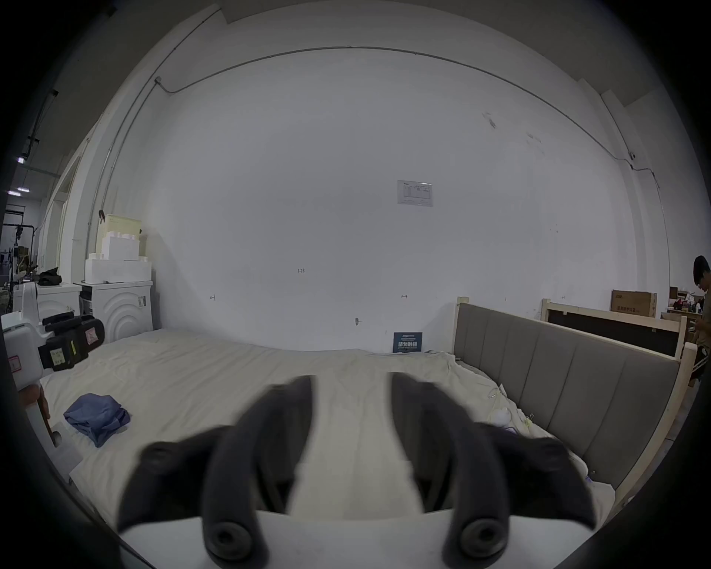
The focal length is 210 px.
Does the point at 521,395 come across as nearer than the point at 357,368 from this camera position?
Yes

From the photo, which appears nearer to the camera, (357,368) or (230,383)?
(230,383)

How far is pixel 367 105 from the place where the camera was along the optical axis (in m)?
1.163

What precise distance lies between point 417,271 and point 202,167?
1.765 metres

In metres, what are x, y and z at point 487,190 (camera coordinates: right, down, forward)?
(0.918, -0.661, 1.184)

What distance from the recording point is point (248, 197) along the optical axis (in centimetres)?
119.0

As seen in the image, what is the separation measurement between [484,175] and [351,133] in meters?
0.969

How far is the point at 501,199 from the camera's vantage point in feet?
3.887

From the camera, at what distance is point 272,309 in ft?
3.981

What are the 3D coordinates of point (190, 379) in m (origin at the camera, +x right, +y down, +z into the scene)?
(-0.649, 0.371, 0.600)

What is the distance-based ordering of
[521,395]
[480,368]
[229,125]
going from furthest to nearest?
[229,125] > [480,368] > [521,395]

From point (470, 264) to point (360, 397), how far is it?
1029 mm

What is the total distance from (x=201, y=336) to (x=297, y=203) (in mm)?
1083

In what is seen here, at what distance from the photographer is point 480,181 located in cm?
118.3

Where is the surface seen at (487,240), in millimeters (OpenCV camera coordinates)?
(870, -296, 1196)

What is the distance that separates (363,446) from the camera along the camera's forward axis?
0.435 m

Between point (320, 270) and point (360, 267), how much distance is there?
230mm

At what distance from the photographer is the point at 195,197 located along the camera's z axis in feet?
3.898

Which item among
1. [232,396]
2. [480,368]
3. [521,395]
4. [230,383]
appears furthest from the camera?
[480,368]

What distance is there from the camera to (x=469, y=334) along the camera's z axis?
93.2 cm

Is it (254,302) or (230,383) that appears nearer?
(230,383)

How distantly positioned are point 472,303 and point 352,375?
88.1 centimetres

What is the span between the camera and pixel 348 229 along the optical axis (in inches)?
47.22
